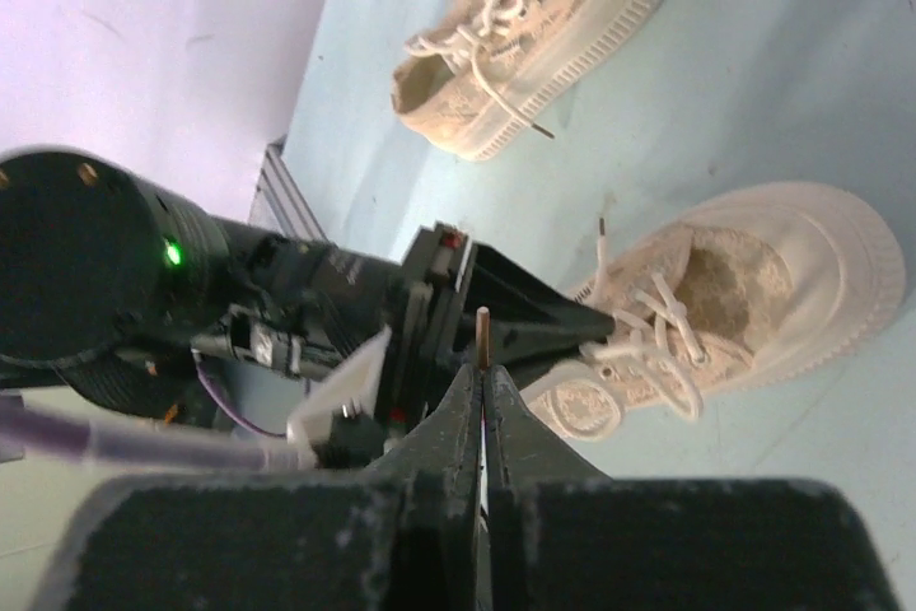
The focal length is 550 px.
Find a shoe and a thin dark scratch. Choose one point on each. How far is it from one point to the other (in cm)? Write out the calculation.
Shoe: at (756, 289), depth ≈ 25.0 cm
Thin dark scratch: at (122, 38), depth ≈ 61.6 cm
Offset in the image plane ≈ 61.4 cm
Depth offset = 61.6 - 25.0 = 36.6 cm
Total distance = √(offset in the image plane² + depth offset²) = √(61.4² + 36.6²) = 71.5 cm
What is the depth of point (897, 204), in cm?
24.4
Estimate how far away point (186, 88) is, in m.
0.686
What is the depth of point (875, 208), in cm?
25.0
